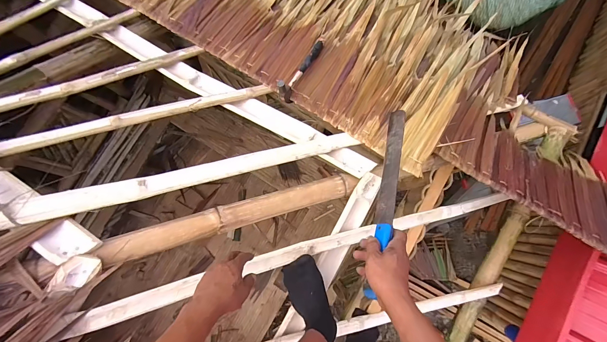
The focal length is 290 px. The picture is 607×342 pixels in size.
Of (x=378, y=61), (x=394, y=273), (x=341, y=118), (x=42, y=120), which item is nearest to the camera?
(x=394, y=273)

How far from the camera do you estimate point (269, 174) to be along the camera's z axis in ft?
7.971

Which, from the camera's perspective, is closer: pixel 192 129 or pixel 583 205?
pixel 583 205

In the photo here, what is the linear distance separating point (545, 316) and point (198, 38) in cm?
151.3

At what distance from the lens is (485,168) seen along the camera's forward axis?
0.865 m

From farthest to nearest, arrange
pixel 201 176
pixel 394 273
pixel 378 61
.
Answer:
pixel 378 61 → pixel 201 176 → pixel 394 273

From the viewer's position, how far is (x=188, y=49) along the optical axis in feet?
2.978

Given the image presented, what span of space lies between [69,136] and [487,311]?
246.8 cm

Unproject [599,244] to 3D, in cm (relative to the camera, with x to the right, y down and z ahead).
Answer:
(79.3, 19.7, 76.6)

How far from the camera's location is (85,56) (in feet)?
2.817

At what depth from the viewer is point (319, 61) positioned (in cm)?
91.8

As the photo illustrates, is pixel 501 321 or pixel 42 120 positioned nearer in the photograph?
pixel 501 321

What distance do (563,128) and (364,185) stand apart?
0.952 metres

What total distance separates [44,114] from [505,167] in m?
2.887

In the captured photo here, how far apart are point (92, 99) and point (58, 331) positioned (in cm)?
240.2

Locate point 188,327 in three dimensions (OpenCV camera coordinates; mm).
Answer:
(-145, 197, 361)

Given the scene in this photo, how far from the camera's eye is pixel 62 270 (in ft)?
1.661

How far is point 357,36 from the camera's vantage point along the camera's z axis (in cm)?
97.0

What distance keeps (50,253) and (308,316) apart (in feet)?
1.747

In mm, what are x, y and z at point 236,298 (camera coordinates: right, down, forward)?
(-105, 200, 450)

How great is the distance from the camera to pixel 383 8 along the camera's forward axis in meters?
1.036

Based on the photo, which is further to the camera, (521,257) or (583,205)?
(521,257)

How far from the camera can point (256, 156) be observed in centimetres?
71.1
